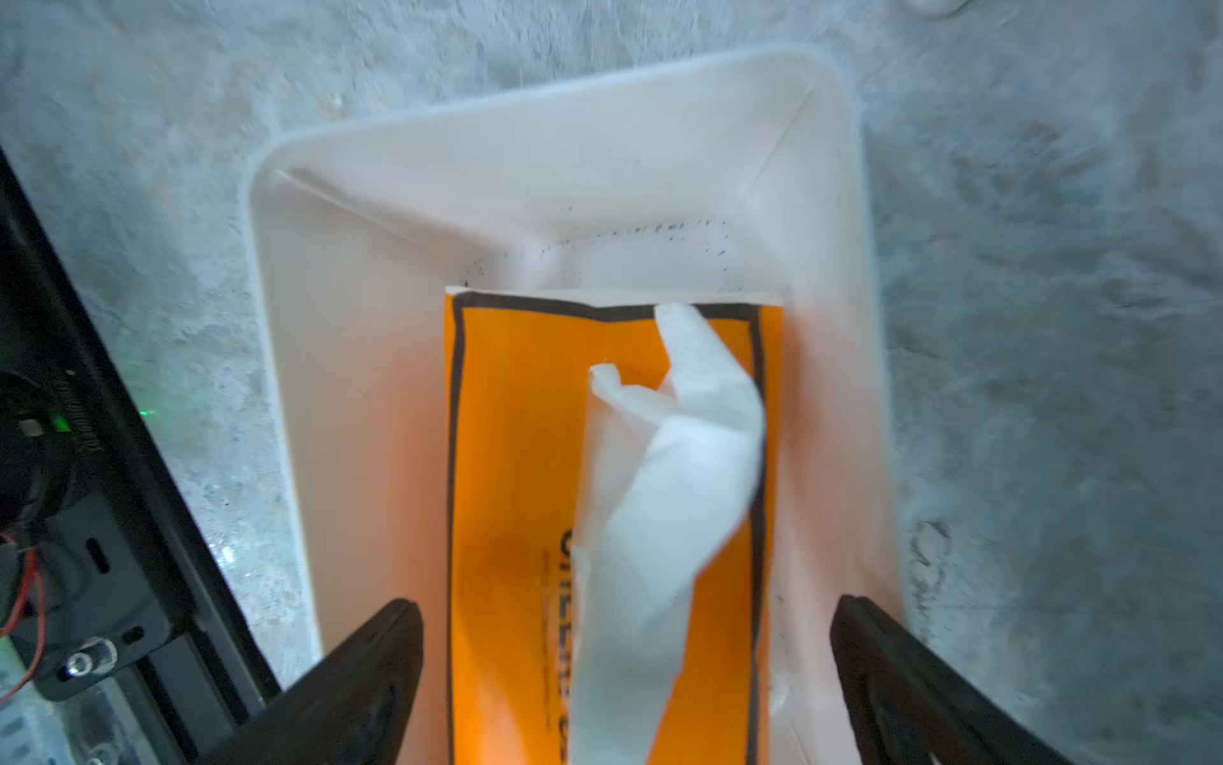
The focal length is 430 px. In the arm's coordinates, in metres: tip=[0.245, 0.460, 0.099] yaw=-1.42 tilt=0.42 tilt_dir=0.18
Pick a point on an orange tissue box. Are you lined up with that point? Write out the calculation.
Orange tissue box: at (516, 465)
Spot straight below the gripper: (627, 494)
Error right in the image ≈ -0.026 m
Error up in the image ≈ 0.030 m
Image right, in the arm's axes = (cos(yaw), sin(yaw)) = (cos(-1.42), sin(-1.42)) = (0.150, -0.989)
Image up, in the arm's axes = (-sin(yaw), cos(yaw)) = (0.989, 0.150)
Move = error right × image right + error up × image up = -0.026 × (0.150, -0.989) + 0.030 × (0.989, 0.150) = (0.026, 0.030) m
Goal = tip + move = (0.245, 0.460) + (0.026, 0.030) = (0.271, 0.490) m
Distance to move = √(0.026² + 0.030²) = 0.040 m
Lined up (within 0.02 m)? 0.040 ≥ 0.02, so no
